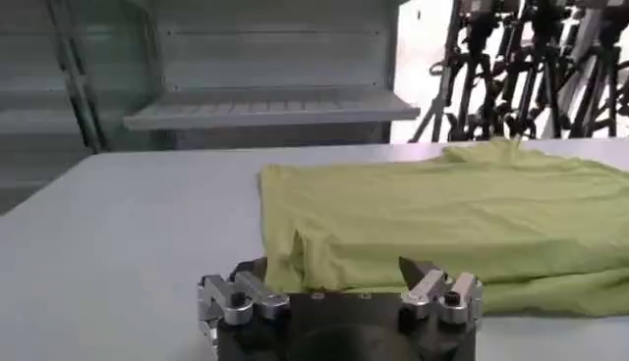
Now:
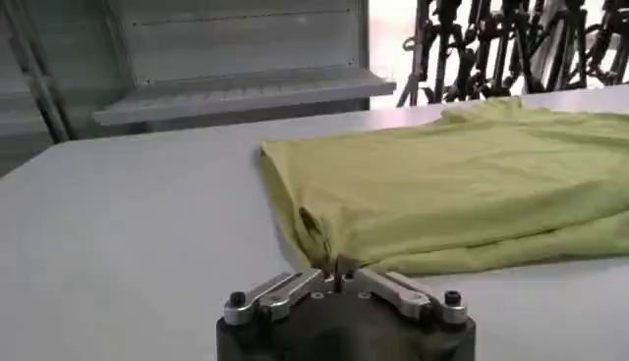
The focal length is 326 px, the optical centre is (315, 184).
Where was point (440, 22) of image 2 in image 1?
[469, 50]
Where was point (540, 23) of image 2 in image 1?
[571, 56]
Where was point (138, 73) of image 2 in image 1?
[167, 79]
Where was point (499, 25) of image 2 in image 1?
[529, 58]
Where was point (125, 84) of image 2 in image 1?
[155, 89]
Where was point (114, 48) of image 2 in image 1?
[148, 54]
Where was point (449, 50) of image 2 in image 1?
[476, 80]
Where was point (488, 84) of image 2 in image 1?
[513, 115]
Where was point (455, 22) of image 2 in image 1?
[484, 51]
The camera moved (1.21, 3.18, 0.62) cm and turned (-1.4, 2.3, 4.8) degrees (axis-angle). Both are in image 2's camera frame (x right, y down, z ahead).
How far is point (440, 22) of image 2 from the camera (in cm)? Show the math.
Match in image 1: (469, 50)
Lens distortion: small
With the camera's turn undone = (469, 50) rotated by (1.4, -2.3, -4.8) degrees = (443, 31)
Disparity in y = 31 − 22 = 9 px, too small to triangulate
Depth by eye ≈ 112.3 cm
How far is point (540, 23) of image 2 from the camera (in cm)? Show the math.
Match in image 1: (571, 56)
Lens distortion: small
With the camera's turn undone = (571, 56) rotated by (1.4, -2.3, -4.8) degrees = (541, 31)
Disparity in y = 31 − 23 = 8 px, too small to triangulate
Depth by eye ≈ 135.1 cm
